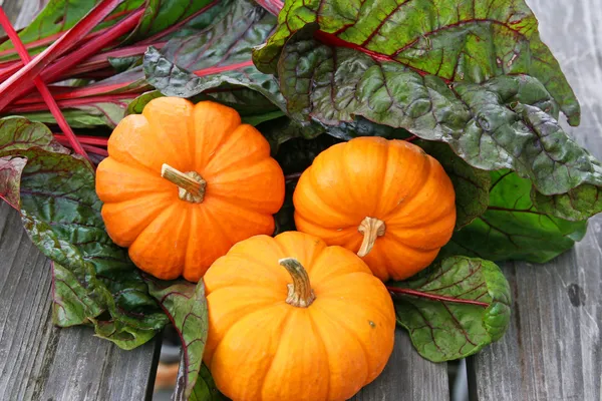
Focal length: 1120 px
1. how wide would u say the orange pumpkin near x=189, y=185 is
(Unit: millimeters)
79
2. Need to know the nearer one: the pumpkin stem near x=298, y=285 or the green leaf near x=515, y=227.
pumpkin stem
